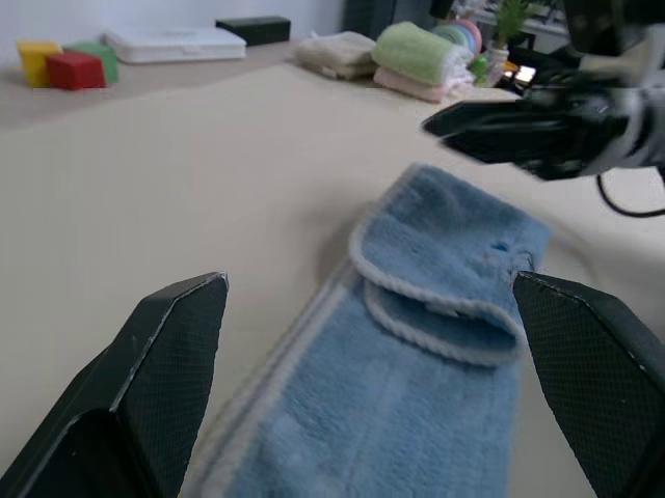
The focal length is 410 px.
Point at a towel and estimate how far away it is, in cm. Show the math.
Position in the image: (407, 49)
Edge pixels: (380, 37), (459, 73)
Apparent size = sqrt((459 - 380)^2 + (73 - 37)^2) = 87 px
Actual size ≈ 13.4 cm
Distance from the camera = focal length * actual size / apparent size = 410 * 13.4 / 87 = 63.1 cm
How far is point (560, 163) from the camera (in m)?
0.25
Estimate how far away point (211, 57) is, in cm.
63.5
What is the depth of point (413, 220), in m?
0.29
